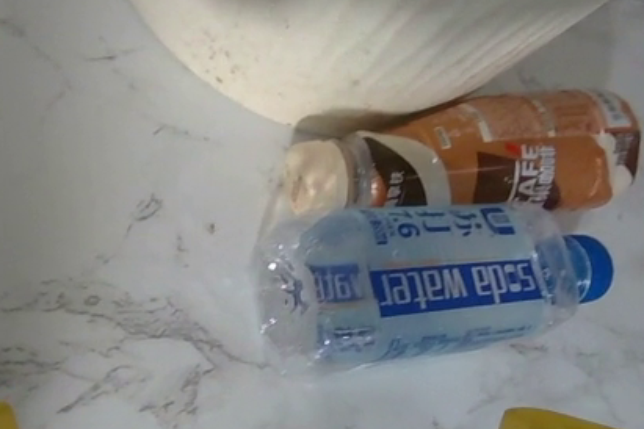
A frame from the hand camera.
Looking at the blue-labelled bottle at (x=381, y=284), how wide is it, in inches?

approx. 2.1 inches

